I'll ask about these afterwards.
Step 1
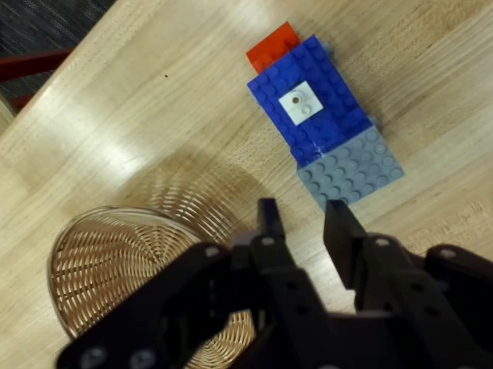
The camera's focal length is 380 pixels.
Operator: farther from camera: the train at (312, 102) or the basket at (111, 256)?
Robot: The basket.
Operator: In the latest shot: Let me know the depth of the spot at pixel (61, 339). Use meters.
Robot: ~0.378 meters.
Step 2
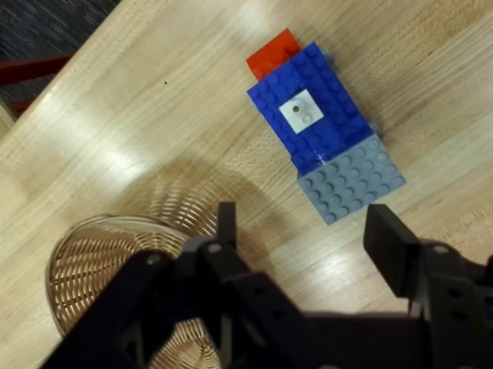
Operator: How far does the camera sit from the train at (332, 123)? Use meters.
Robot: ~0.208 meters.
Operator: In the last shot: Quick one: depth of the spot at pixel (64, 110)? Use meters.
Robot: ~0.285 meters.
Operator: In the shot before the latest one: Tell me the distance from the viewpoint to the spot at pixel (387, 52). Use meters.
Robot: ~0.238 meters.
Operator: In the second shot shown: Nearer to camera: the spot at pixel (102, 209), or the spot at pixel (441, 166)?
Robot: The spot at pixel (441, 166).
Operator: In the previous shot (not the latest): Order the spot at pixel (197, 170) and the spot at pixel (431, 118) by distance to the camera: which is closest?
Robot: The spot at pixel (431, 118).
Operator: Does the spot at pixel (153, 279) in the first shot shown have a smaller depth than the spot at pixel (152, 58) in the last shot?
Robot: Yep.
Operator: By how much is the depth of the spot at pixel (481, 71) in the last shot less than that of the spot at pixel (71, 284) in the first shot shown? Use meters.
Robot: 0.065 meters.
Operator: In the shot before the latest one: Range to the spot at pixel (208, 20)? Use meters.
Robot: ~0.249 meters.
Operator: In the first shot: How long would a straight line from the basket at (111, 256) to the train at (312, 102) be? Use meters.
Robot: ~0.220 meters.
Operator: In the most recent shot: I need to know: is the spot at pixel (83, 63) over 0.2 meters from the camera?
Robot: Yep.
